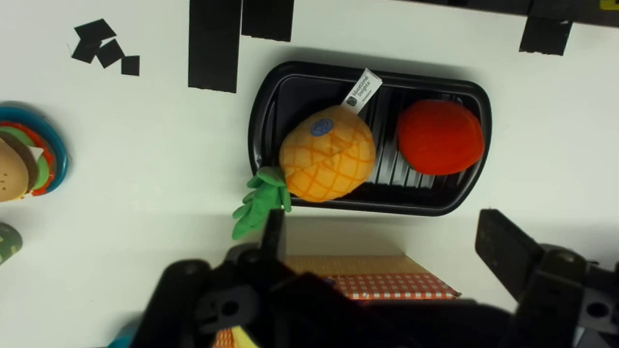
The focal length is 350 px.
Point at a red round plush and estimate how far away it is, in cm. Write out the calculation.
Position in the image: (439, 137)
Endpoints: (440, 100), (440, 175)
Size in pixels = 175 - 100 = 75 px
Physical size: about 7.3 cm
Distance from the camera = focal length * physical size / size in pixels = 350 * 7.3 / 75 = 34.1 cm
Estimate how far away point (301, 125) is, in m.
0.35
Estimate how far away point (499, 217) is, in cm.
14.3
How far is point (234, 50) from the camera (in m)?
0.36
